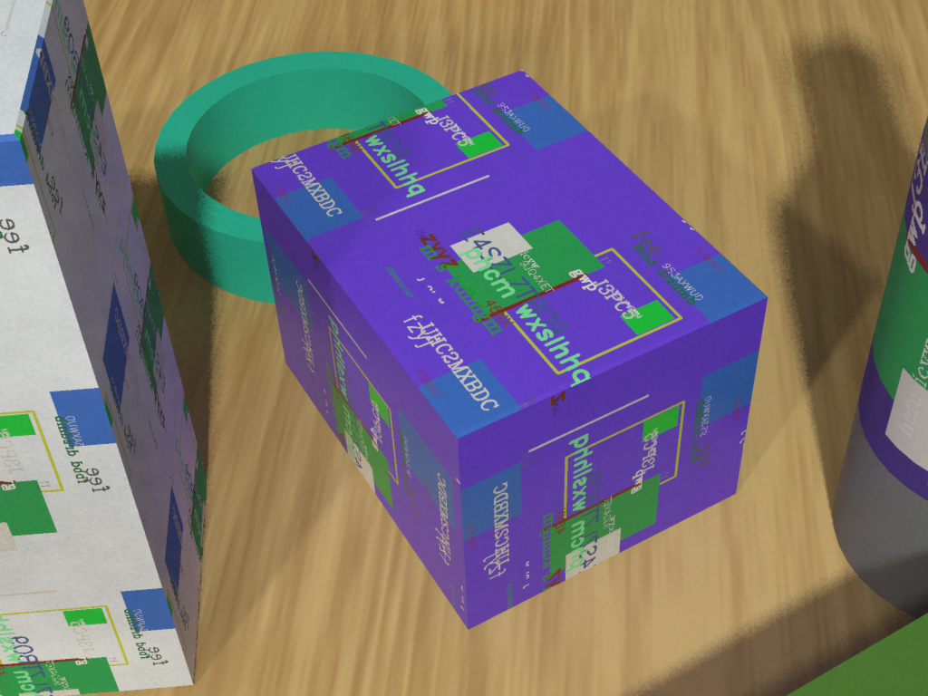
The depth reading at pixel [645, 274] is 12.4 inches.
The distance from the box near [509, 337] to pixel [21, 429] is 4.0 inches.
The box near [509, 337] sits 11.9 inches from the camera.
